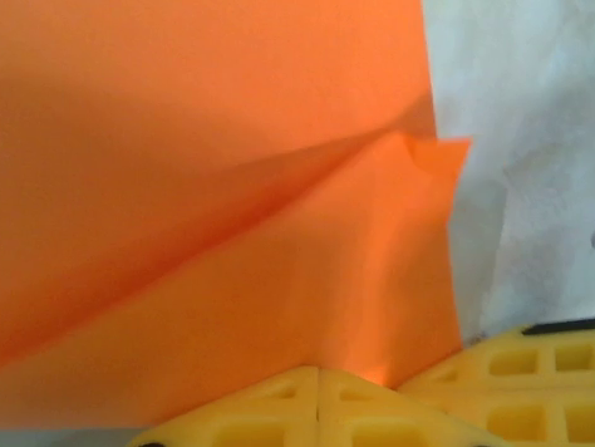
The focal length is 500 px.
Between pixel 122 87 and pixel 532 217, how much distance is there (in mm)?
99

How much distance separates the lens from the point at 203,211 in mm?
73

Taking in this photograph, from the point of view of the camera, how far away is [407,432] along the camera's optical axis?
7.1 centimetres

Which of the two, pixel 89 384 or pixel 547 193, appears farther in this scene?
pixel 547 193

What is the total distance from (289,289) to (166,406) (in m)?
0.026

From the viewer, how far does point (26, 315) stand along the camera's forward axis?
6.5 centimetres

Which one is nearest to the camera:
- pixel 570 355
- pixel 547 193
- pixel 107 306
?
pixel 107 306

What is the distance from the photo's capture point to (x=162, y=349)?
74mm

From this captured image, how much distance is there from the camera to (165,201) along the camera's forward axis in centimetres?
6.9

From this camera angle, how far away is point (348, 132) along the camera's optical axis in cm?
8.1

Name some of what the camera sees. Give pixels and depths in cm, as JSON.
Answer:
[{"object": "paper", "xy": [173, 133], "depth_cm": 6.7}]

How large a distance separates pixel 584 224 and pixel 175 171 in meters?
0.116

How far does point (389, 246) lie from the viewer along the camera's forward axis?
0.093 meters

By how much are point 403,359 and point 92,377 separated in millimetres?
63

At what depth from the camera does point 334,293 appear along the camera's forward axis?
0.088m

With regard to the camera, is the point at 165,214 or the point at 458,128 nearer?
the point at 165,214

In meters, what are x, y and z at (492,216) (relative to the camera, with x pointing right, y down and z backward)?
(0.044, -0.002, -0.110)

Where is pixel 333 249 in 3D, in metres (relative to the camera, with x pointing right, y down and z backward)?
(0.006, 0.004, -0.085)
